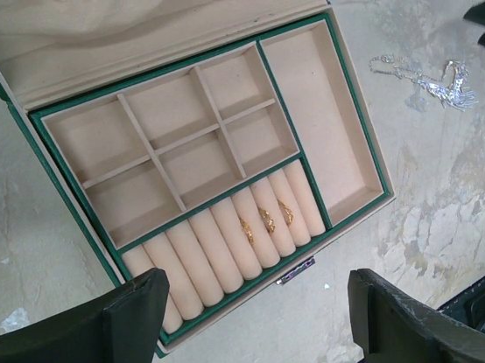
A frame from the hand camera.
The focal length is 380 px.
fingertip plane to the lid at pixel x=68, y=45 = 0.107 m
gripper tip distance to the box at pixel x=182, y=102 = 0.153 m
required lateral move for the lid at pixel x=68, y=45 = left
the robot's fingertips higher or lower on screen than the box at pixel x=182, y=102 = lower
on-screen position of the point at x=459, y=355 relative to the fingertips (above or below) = below
